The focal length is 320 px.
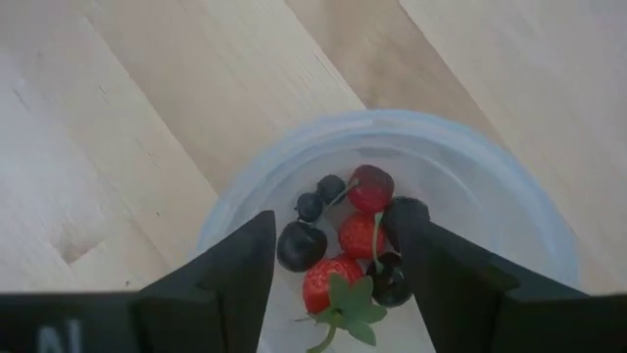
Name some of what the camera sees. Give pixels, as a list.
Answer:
- tupperware (509, 197)

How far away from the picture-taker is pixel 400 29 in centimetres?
16.7

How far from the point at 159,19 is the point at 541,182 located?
0.733 ft

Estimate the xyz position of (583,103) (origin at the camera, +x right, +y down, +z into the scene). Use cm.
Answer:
(13.9, -3.7, 16.2)

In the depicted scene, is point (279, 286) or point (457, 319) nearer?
point (457, 319)

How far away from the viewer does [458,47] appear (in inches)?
6.53

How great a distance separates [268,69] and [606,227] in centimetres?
19.5

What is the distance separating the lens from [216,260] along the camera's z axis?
0.07 m

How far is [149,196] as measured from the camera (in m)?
0.18

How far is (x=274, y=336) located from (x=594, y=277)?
0.560 ft

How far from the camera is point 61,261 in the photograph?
18.0 centimetres

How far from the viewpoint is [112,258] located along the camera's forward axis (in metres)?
0.18

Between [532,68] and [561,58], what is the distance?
15 millimetres

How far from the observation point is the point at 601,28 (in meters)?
0.16

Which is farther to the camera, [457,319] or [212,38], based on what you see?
[212,38]

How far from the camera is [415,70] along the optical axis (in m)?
0.17

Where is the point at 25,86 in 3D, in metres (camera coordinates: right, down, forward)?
(-0.163, -0.051, 0.180)

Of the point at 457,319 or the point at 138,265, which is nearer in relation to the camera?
the point at 457,319
